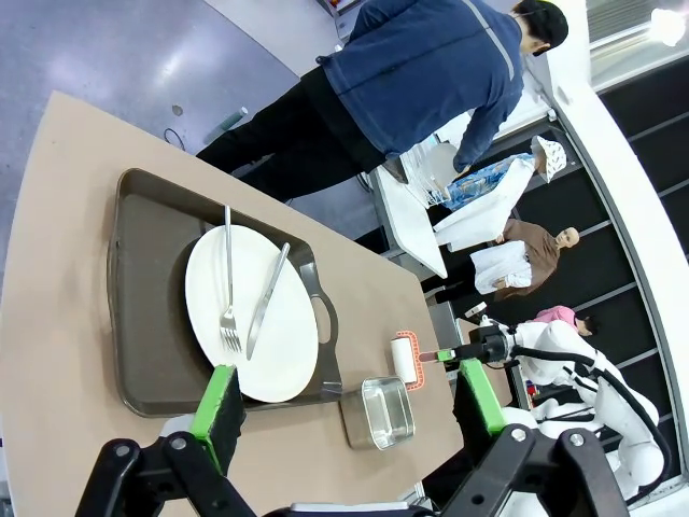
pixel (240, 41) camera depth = 2651 mm
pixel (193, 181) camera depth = 537 mm
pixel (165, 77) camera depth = 1787 mm
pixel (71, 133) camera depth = 367 mm
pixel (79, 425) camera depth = 274 mm
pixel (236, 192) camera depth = 622 mm
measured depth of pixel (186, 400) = 393 mm
